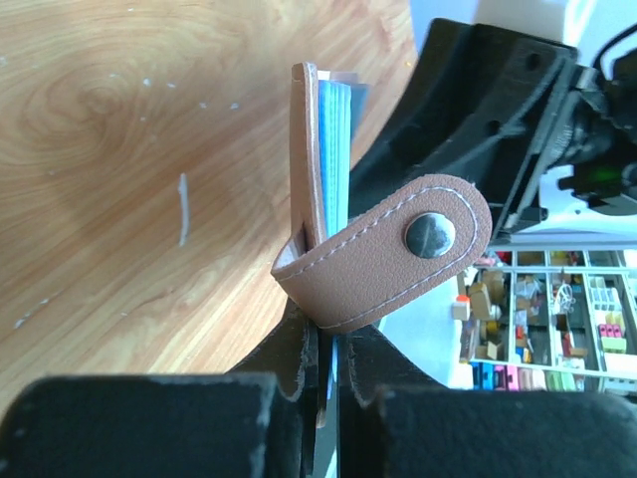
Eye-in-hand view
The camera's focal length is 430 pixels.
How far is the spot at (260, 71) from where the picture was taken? About 262 millimeters.
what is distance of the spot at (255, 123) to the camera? About 256 millimeters.
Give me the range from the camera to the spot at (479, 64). About 216 millimeters.
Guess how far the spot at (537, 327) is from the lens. About 4401 millimeters.
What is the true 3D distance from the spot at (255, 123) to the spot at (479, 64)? About 127 millimeters.
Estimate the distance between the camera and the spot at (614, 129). About 254 millimeters.
